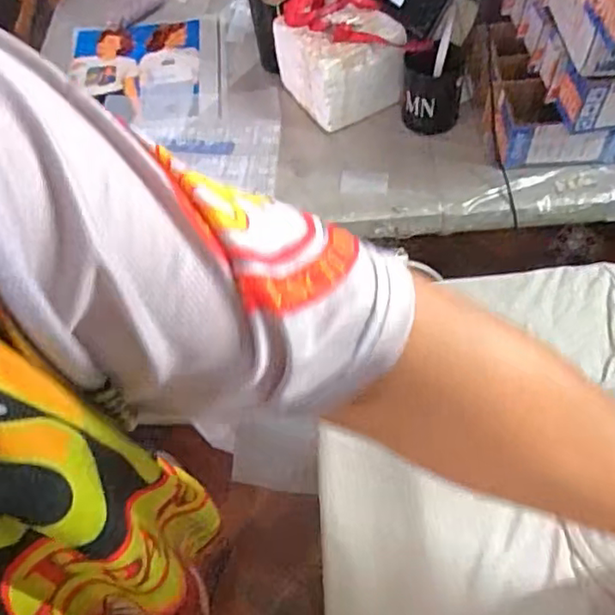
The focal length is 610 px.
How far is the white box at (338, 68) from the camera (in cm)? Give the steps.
Edges: (279, 73), (403, 73)
Physical span ~ 17.4 cm
Apparent span = 403 - 279 = 124 px
Depth = focal length * physical span / apparent span = 610 * 17.4 / 124 = 85.6 cm
